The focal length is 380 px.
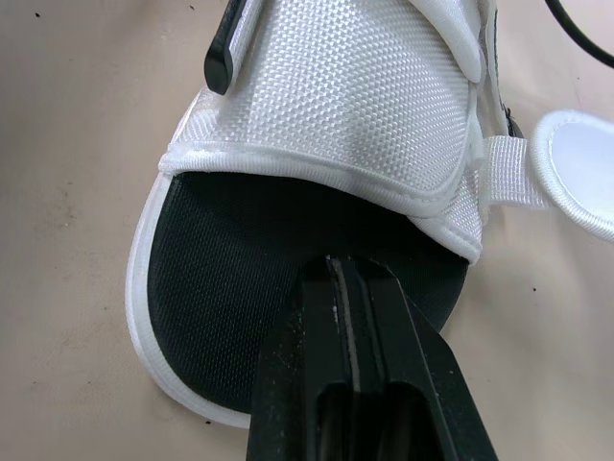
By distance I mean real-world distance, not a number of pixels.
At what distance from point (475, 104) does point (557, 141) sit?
0.027m

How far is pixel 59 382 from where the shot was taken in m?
0.082

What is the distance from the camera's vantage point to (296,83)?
0.079m

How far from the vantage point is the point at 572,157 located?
0.367 feet

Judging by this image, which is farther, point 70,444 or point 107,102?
point 107,102

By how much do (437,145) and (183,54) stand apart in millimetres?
92

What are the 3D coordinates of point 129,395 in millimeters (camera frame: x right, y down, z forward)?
(-41, 38, 86)

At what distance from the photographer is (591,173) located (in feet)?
0.366

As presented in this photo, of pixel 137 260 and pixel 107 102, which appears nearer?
pixel 137 260

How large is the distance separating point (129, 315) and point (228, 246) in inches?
1.04

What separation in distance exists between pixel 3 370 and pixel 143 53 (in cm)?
9.9

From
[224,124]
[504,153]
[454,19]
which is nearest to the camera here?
[224,124]

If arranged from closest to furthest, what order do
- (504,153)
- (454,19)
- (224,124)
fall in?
(224,124)
(454,19)
(504,153)

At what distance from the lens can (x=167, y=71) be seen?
4.88 inches

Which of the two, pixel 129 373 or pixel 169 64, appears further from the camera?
pixel 169 64

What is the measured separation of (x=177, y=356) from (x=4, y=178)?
0.203 feet

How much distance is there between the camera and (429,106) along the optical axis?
0.322 feet

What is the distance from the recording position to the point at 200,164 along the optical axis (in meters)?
0.081

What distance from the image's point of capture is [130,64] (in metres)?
0.118

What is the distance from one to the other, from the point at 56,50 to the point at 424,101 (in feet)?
0.350

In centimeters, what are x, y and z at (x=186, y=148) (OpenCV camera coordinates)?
(-2.7, -1.8, 8.2)

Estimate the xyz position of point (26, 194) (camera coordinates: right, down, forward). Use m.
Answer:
(-0.070, -0.009, 0.092)

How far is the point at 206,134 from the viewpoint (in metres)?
0.080
